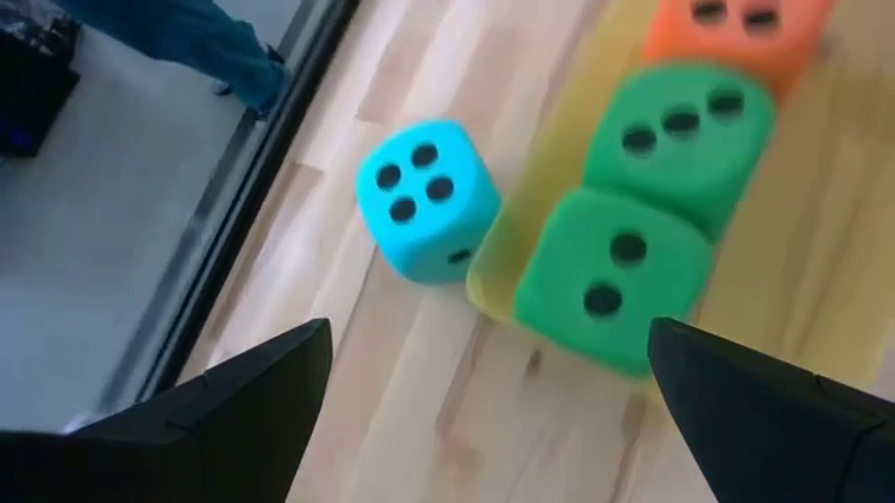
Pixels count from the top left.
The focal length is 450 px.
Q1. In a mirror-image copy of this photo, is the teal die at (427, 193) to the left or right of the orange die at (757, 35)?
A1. Right

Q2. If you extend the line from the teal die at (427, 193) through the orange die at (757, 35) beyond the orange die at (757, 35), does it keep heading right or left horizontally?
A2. Right

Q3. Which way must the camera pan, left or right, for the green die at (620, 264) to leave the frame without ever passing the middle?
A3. Left

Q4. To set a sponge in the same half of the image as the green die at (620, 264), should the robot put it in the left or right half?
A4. Right

